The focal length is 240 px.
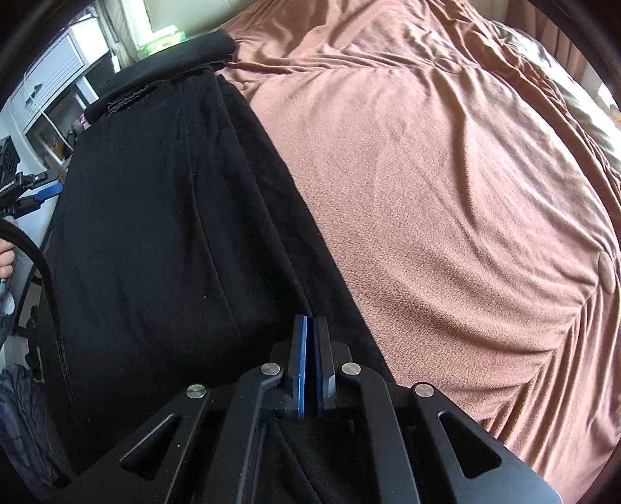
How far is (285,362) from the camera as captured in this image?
8.8 centimetres

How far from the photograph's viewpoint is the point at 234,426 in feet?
0.177

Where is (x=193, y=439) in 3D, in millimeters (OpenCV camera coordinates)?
(-32, 49, 50)

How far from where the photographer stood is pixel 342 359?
0.295ft

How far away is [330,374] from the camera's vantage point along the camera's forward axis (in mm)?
81

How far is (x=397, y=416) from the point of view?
0.215 ft

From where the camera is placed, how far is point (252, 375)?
77mm

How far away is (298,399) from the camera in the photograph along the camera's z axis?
0.234ft

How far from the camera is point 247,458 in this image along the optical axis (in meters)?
0.043

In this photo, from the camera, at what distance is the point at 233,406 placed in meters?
0.062

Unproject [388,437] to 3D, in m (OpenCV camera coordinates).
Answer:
(0.021, 0.044, 0.049)

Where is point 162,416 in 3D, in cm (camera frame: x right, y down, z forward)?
(-4.5, 4.7, 5.5)
